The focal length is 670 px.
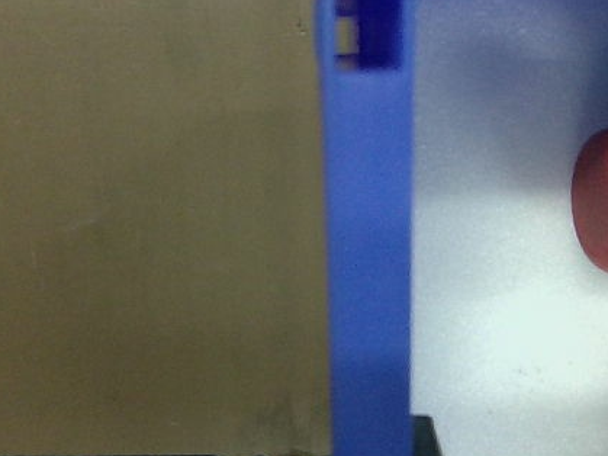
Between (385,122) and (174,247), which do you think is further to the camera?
(174,247)

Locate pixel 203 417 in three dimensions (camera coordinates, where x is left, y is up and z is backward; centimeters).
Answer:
(5.1, -9.6, -34.6)

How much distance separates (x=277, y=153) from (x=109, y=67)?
8.3 centimetres

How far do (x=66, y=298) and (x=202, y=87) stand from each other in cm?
12.2

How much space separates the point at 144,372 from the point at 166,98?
0.14 metres

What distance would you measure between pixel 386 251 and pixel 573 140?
0.692ft

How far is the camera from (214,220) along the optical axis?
1.042 ft

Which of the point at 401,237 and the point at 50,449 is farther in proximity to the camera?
the point at 50,449

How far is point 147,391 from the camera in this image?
0.34m

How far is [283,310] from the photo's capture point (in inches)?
12.95

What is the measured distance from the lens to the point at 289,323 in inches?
13.02

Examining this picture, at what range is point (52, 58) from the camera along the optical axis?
30.0 cm

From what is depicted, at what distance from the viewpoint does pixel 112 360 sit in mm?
338

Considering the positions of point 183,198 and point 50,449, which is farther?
point 50,449

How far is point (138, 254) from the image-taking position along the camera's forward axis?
323mm

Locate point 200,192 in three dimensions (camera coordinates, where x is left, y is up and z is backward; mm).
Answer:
(48, 17, -314)

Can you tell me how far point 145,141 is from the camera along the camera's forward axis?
309 mm

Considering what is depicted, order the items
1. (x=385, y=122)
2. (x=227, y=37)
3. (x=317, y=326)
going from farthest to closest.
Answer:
(x=317, y=326), (x=227, y=37), (x=385, y=122)

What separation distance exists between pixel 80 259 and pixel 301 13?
0.15m

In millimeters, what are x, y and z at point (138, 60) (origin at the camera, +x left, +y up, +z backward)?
(73, 74, -299)

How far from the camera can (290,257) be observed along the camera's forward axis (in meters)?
0.32

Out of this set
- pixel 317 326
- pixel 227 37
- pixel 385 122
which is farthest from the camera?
pixel 317 326
